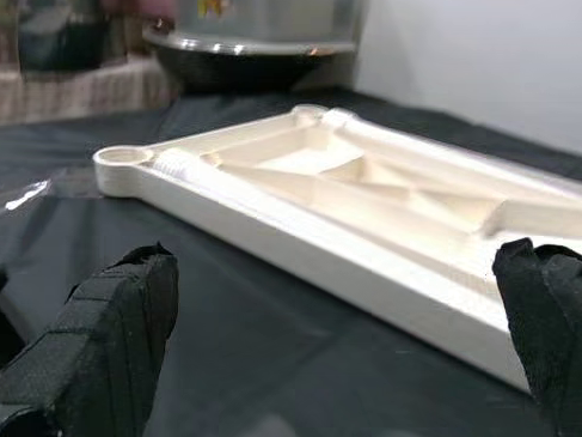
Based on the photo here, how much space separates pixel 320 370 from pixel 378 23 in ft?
2.896

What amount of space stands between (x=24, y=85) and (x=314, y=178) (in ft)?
2.501

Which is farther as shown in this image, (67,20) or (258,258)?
(67,20)

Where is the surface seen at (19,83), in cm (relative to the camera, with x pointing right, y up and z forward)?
(-53.6, 26.7, 95.2)

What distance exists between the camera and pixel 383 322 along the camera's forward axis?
0.342m

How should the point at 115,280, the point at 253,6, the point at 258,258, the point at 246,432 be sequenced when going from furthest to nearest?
the point at 253,6 > the point at 258,258 > the point at 246,432 > the point at 115,280

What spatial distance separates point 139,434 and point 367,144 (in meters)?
0.566

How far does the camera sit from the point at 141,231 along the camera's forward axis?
16.68 inches

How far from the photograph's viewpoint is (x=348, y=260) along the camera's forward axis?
352mm

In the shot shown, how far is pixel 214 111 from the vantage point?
0.757m

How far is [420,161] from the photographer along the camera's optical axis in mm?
578

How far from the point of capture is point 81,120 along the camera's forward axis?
27.35 inches

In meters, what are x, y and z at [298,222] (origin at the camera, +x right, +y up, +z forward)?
(0.006, -0.003, 0.389)

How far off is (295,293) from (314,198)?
12.9 centimetres

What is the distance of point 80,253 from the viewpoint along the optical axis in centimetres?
38.7

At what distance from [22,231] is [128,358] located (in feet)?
1.260

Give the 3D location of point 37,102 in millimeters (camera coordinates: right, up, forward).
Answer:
(-517, 236, 984)

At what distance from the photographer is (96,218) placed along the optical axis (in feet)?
1.436

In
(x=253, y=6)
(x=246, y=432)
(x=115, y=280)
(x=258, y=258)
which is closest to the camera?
(x=115, y=280)

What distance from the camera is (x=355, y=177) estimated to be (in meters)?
0.528

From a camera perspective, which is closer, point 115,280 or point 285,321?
point 115,280

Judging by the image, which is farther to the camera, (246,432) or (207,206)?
(207,206)

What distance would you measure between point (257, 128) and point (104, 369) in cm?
56.6
